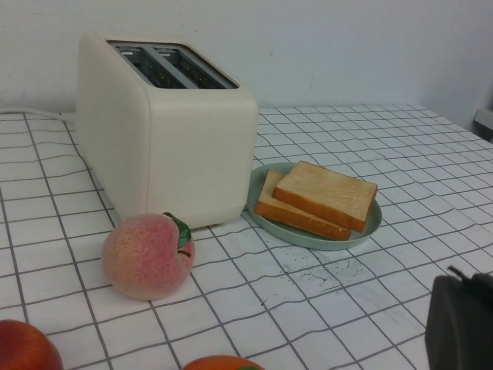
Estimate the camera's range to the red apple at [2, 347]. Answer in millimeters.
Roughly 265 mm
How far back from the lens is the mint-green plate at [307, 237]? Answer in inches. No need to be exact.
Roughly 22 in
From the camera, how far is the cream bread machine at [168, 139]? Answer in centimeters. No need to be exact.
Roughly 42 cm
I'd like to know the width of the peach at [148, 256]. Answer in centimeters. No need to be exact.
Roughly 8 cm
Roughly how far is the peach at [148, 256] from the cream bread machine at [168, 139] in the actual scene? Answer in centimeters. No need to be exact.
Roughly 11 cm
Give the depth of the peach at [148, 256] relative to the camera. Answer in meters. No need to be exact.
Roughly 0.38 m
